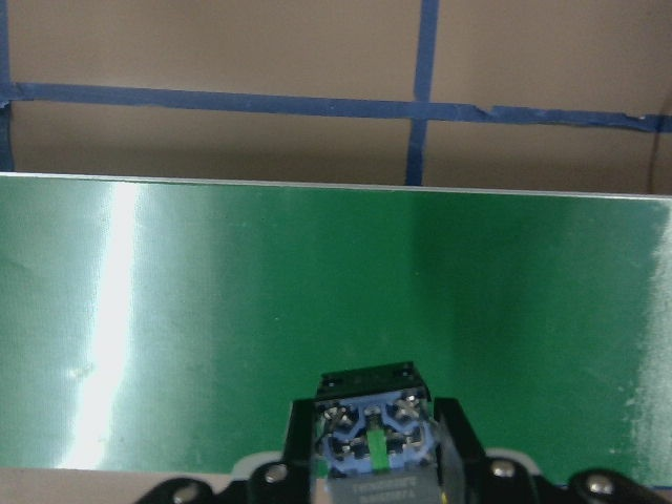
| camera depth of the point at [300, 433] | 0.13 m. |
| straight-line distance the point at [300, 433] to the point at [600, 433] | 0.19 m. |
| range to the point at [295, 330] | 0.24 m. |
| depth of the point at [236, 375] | 0.24 m. |
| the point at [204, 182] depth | 0.23 m. |
